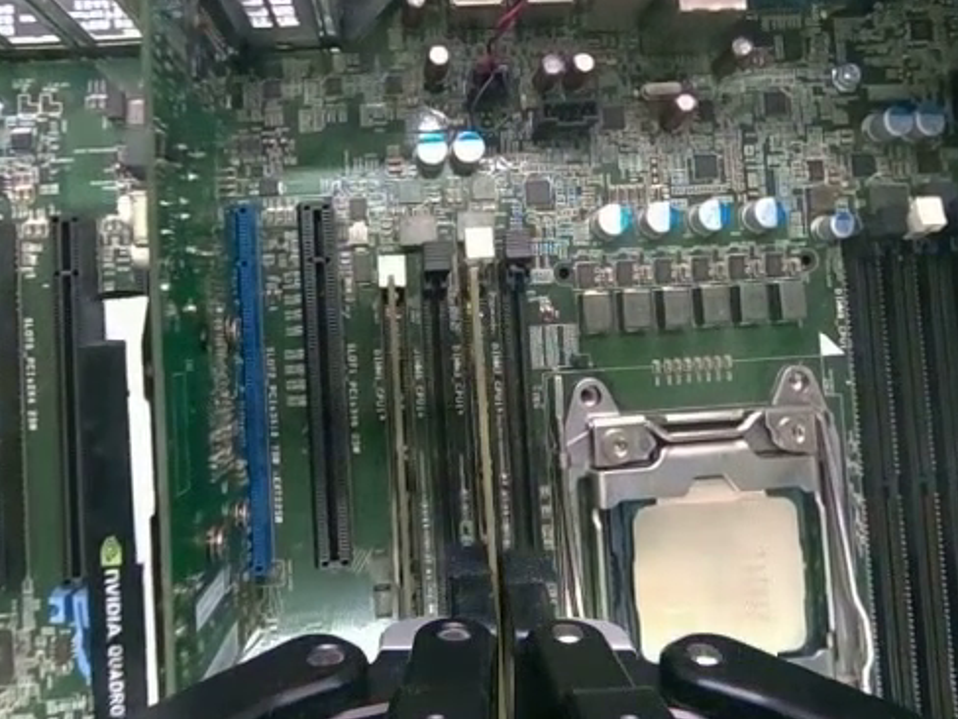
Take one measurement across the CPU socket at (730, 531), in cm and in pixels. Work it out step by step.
Actual size ≈ 7.7 cm
Opposite edges: (565, 541), (853, 525)
Apparent size = √((853 - 565)² + (541 - 525)²) = 288 px
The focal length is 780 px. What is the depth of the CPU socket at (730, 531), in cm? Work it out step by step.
Depth = focal length · actual size / apparent size = 780 · 7.7 / 288 = 20.9 cm
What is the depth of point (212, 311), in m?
0.16
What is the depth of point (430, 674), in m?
0.10
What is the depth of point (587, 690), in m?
0.10
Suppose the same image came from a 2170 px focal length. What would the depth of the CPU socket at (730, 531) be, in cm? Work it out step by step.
Depth = focal length · actual size / apparent size = 2170 · 7.7 / 288 = 58.0 cm
